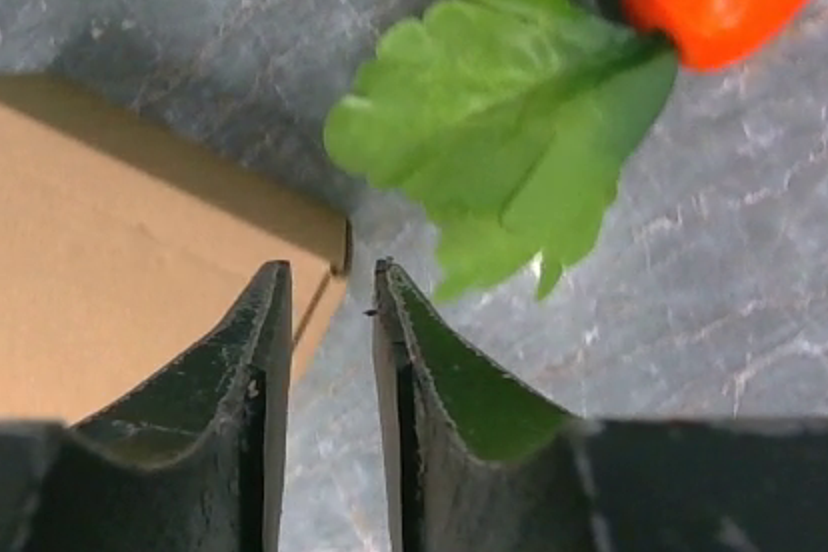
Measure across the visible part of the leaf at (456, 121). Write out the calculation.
Real size ≈ 7.8 cm
Edge pixels: (361, 74), (612, 198)
Size in the image = √((612 − 361)² + (198 − 74)²) = 280 px
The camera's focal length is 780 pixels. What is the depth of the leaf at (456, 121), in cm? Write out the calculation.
Depth = focal length × real size / size in the image = 780 × 7.8 / 280 = 21.7 cm
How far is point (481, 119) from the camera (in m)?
0.216
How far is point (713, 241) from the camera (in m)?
0.255
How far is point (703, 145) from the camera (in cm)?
24.8
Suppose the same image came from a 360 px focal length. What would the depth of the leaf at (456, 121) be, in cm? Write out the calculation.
Depth = focal length × real size / size in the image = 360 × 7.8 / 280 = 10.0 cm
